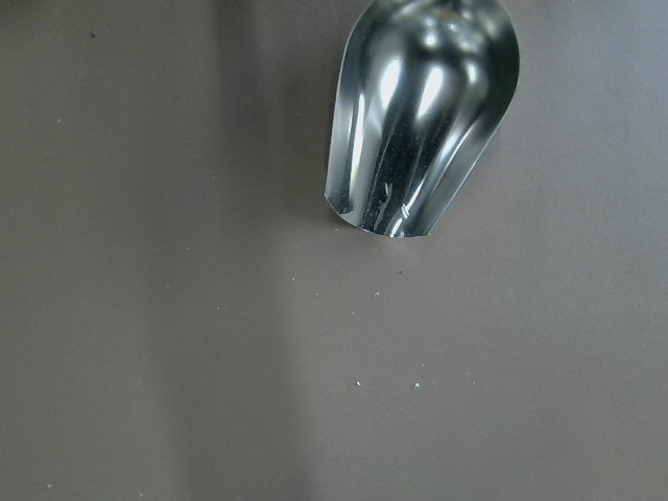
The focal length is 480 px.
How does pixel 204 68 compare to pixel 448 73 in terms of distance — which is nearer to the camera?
pixel 448 73

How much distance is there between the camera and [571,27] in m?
0.296

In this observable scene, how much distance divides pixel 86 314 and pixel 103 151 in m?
0.109

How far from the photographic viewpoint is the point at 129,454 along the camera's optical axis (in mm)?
334

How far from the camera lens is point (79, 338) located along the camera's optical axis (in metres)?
0.326

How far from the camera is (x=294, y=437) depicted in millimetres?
330

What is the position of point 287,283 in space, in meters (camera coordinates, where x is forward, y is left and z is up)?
(0.318, 0.031, -0.023)

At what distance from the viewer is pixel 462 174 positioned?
0.286m

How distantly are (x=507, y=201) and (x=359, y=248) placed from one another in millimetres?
99

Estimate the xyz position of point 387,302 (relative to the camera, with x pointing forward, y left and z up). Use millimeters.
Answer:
(318, -35, -35)

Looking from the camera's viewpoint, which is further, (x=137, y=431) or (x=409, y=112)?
(x=137, y=431)

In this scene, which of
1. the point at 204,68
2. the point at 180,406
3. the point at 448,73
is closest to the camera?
the point at 448,73

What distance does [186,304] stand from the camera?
0.321 meters

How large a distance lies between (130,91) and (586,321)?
330mm

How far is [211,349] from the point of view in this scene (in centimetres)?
32.4

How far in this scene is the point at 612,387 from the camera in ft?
1.052

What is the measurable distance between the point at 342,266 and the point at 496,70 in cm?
14.8

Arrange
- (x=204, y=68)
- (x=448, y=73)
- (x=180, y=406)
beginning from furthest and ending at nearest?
1. (x=180, y=406)
2. (x=204, y=68)
3. (x=448, y=73)

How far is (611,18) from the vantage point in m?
0.295

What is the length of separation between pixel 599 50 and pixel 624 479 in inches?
11.18

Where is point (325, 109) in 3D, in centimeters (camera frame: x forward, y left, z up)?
(30.5, 0.6, 8.9)

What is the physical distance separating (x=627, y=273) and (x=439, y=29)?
195 mm
